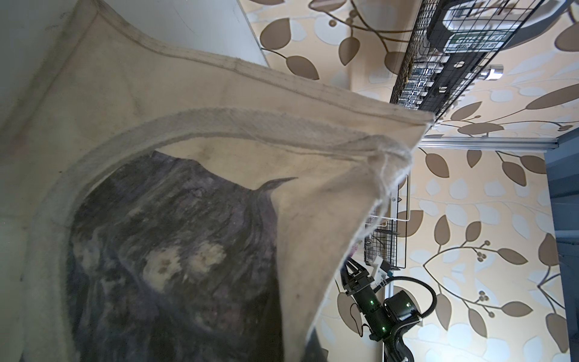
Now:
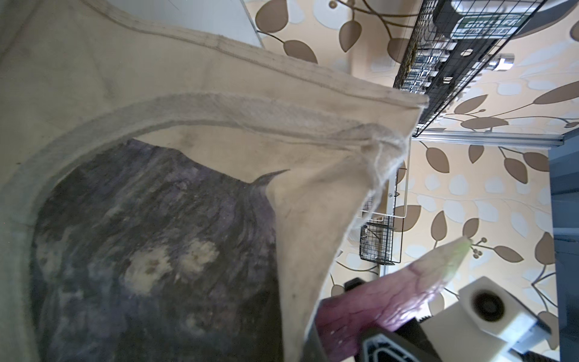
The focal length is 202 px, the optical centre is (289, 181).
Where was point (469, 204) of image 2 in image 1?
[470, 207]
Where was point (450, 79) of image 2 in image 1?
[446, 88]
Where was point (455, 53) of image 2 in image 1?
[449, 65]
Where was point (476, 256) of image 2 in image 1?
[480, 259]
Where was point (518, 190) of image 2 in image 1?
[518, 193]
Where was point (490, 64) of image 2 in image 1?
[482, 74]
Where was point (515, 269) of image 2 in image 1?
[520, 272]
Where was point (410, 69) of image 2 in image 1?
[407, 80]
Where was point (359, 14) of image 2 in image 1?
[357, 31]
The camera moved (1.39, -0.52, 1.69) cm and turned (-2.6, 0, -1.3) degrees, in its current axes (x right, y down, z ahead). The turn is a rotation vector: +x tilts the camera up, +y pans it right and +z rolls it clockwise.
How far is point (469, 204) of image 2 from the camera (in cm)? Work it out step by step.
In image 1: (470, 207)
Lens distortion: small
Without the rotation = (470, 207) rotated by (2.6, 0, 1.3) degrees = (469, 202)
Parallax in y = 202 - 204 = -2 px, too small to triangulate
Estimated depth ≈ 77.7 cm
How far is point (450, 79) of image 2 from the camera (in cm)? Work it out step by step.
In image 1: (446, 88)
Lens distortion: small, but non-square pixels can throw off triangulation
Estimated depth ≈ 33.9 cm
